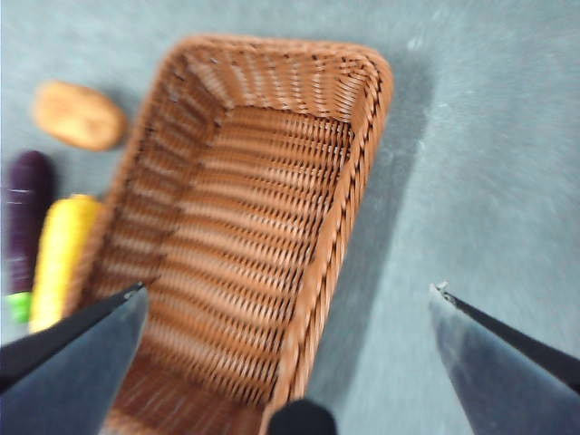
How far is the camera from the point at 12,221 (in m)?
0.36

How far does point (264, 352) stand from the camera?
0.960 ft

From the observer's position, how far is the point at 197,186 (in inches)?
13.64

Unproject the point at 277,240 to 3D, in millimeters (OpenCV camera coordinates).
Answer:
(-15, 19, 313)

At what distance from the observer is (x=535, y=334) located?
0.852ft

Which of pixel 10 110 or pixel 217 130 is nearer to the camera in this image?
pixel 217 130

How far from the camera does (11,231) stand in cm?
36.4

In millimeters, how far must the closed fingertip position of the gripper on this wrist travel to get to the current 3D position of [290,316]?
168

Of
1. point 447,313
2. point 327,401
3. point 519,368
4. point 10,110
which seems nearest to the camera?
point 519,368

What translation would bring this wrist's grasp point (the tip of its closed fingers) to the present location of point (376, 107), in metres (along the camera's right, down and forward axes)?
(0.050, -0.094, 0.123)

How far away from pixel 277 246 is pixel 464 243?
133mm

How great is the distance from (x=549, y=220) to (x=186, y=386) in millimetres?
275

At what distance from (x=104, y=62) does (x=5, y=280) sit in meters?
0.24

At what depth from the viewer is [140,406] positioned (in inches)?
10.34

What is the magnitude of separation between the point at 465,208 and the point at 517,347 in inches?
8.30

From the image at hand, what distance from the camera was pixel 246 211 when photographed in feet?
1.07

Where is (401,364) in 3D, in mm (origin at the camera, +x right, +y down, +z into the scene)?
(71, 101, 279)

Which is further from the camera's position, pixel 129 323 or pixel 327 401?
pixel 327 401

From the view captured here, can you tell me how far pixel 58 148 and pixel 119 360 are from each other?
37.9cm

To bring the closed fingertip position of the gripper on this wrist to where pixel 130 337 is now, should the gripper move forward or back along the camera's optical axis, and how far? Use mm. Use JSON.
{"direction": "back", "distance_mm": 24}

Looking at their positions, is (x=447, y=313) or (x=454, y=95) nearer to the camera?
(x=447, y=313)

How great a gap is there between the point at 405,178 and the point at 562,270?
117 millimetres

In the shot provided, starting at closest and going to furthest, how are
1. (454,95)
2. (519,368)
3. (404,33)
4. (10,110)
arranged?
(519,368)
(454,95)
(404,33)
(10,110)

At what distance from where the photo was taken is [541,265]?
0.27m

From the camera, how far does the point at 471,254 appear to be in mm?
281

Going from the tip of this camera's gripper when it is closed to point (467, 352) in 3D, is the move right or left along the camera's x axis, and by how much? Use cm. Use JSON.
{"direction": "right", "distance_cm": 4.5}

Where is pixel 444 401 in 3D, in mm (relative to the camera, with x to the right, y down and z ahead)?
(96, 121, 267)
